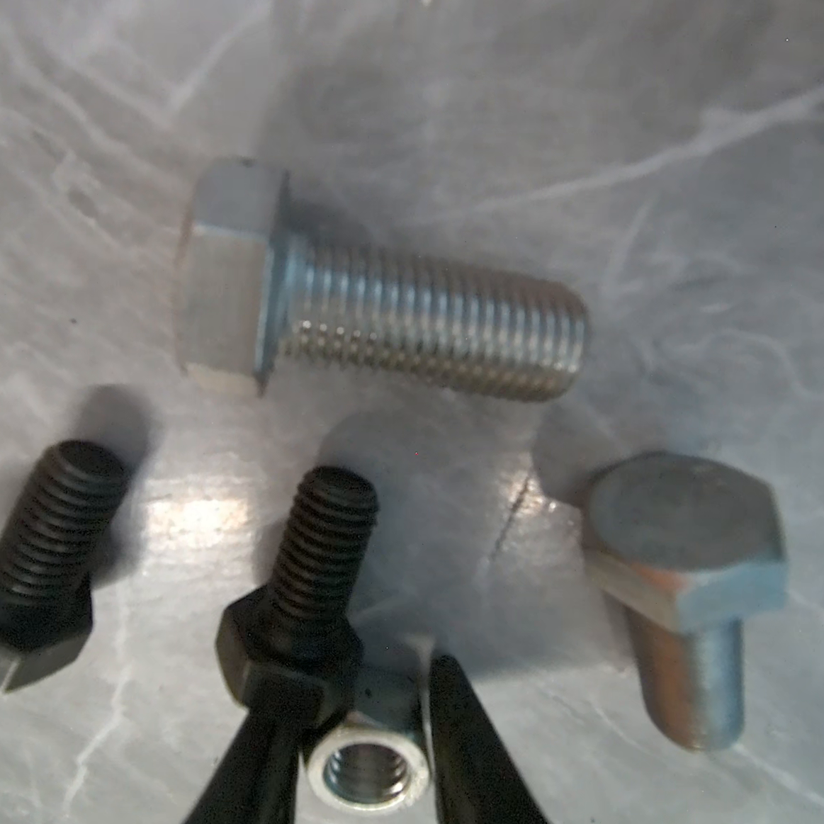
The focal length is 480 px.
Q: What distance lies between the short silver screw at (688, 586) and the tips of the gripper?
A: Approximately 2.4in.
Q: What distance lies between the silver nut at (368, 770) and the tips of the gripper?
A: Approximately 0.6in.
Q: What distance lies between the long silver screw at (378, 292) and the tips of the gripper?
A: Approximately 2.9in.
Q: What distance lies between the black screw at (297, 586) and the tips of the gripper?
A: Approximately 1.3in.
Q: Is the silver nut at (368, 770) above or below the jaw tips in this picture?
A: Below.
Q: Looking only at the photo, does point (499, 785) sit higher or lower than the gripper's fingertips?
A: Lower.
